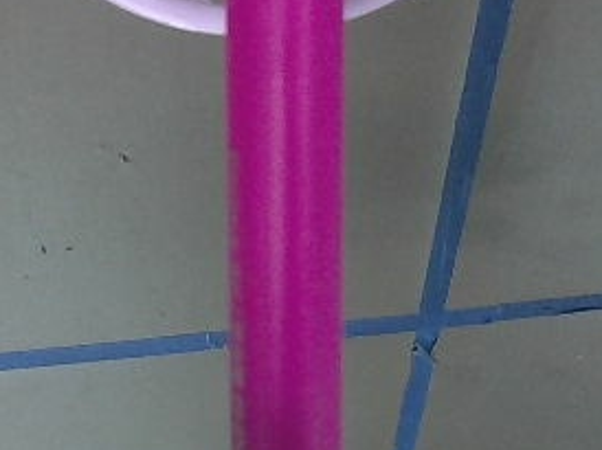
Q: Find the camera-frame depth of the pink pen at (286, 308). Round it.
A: Estimated at 13cm.
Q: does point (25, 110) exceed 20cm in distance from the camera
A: Yes
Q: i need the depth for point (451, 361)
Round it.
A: About 42cm.
